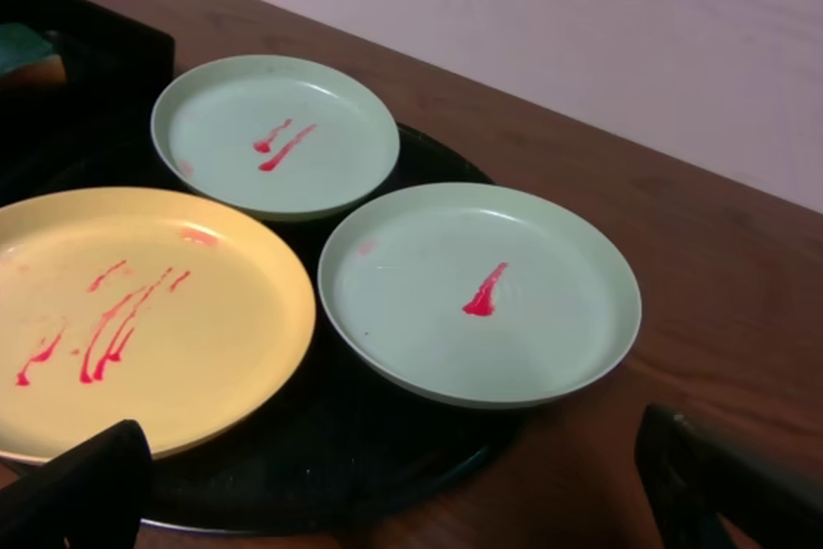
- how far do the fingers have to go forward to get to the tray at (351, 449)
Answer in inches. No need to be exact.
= 4
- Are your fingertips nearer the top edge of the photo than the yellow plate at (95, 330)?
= no
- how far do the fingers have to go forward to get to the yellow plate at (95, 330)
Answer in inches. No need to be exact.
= 6
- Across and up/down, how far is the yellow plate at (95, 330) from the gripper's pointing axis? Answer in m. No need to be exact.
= 0.15 to the left and 0.06 down
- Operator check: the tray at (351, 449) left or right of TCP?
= left
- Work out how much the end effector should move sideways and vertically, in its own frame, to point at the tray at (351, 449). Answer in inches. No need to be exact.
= 1 to the left and 4 down
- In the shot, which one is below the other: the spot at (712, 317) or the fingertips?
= the fingertips
